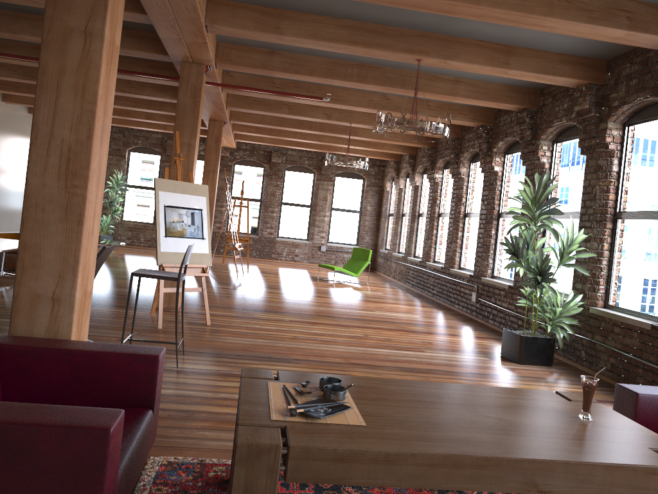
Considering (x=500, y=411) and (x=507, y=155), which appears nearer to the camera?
(x=500, y=411)

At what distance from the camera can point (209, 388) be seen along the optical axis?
13.4ft

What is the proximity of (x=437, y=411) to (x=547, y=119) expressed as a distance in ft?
19.7

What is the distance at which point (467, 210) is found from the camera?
10489mm

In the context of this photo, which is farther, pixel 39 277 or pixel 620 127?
pixel 620 127

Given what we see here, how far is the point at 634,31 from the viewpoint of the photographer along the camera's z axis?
4713 millimetres

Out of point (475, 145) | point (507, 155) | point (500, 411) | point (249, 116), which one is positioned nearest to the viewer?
point (500, 411)

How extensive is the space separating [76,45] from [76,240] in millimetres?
935

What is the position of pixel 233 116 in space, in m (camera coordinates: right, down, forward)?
(-1.93, -2.11, 11.52)

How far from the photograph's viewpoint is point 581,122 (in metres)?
6.48

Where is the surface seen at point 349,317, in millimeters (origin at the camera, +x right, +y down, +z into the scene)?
(283, 1352, 7959)

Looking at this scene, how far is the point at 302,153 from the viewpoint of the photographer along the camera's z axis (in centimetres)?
1652

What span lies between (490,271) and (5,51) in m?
7.97

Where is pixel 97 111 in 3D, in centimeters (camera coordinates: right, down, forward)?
(-112, -53, 277)

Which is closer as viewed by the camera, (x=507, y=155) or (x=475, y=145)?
(x=507, y=155)

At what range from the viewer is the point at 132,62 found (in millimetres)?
8421

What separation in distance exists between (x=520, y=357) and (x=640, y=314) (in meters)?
1.25

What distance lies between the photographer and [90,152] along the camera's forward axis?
9.04 feet

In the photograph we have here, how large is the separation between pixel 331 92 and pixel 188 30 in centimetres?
333

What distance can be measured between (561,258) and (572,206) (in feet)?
4.19

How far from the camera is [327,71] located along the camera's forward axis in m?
7.33

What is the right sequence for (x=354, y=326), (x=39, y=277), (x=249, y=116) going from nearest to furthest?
1. (x=39, y=277)
2. (x=354, y=326)
3. (x=249, y=116)

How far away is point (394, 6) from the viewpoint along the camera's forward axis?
4.71m
